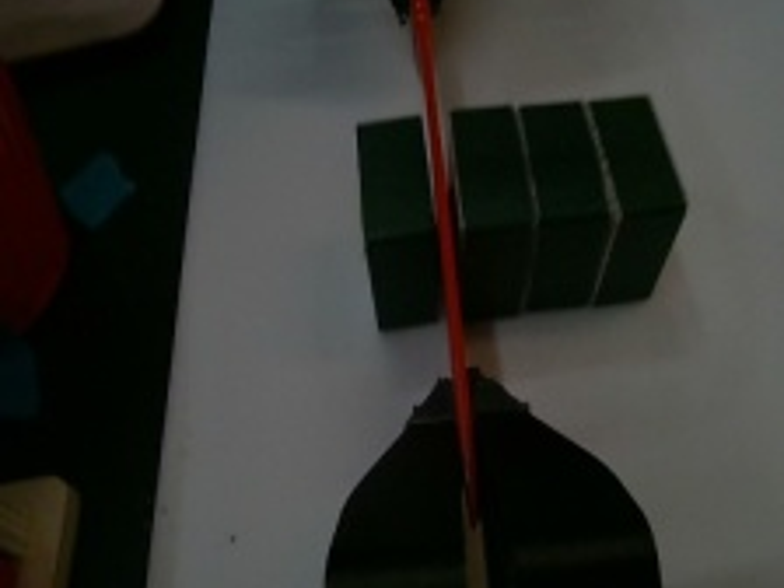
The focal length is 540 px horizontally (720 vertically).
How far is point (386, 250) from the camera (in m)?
0.15
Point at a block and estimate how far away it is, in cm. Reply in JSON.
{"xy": [397, 201], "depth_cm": 14.9}
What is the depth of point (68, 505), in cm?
14.4
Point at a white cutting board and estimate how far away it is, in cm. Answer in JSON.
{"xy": [747, 407], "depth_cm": 16.1}
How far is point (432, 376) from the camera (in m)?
0.17
